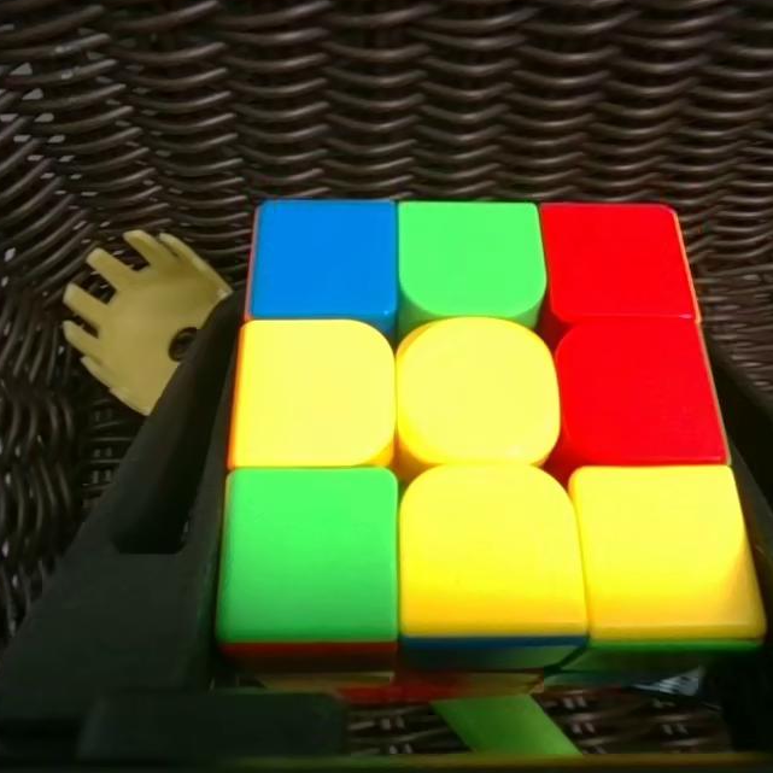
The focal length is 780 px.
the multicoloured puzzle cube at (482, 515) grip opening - 6 cm
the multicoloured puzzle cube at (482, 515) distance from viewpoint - 9 cm
